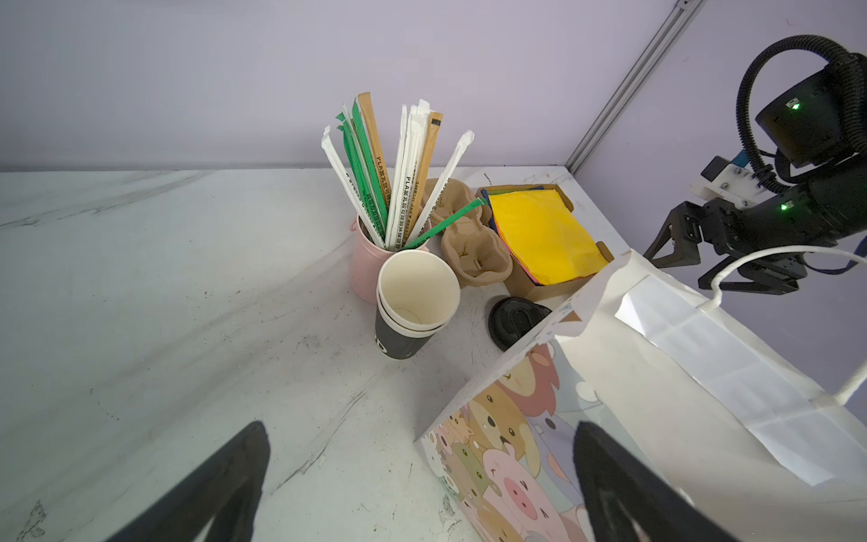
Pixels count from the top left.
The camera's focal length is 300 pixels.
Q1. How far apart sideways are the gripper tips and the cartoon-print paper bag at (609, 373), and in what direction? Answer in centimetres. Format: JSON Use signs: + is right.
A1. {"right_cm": 15.5}

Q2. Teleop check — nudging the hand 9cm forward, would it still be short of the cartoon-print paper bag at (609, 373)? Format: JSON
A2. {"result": true}

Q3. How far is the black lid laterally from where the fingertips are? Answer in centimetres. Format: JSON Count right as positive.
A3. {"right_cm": 13.5}

